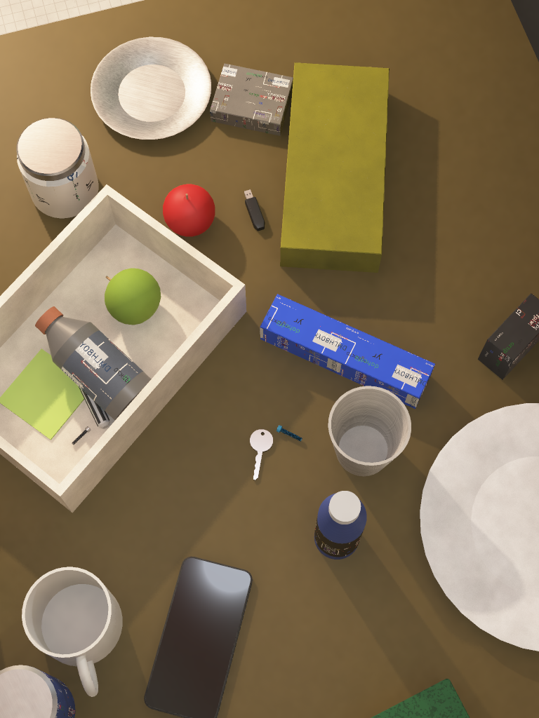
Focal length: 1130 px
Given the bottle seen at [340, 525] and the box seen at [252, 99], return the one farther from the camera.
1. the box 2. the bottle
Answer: 1.
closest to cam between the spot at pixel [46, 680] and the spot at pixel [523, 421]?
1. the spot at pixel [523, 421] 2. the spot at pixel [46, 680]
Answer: 2.
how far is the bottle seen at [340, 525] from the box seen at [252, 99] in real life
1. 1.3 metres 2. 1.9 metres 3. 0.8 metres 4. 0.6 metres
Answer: 4.
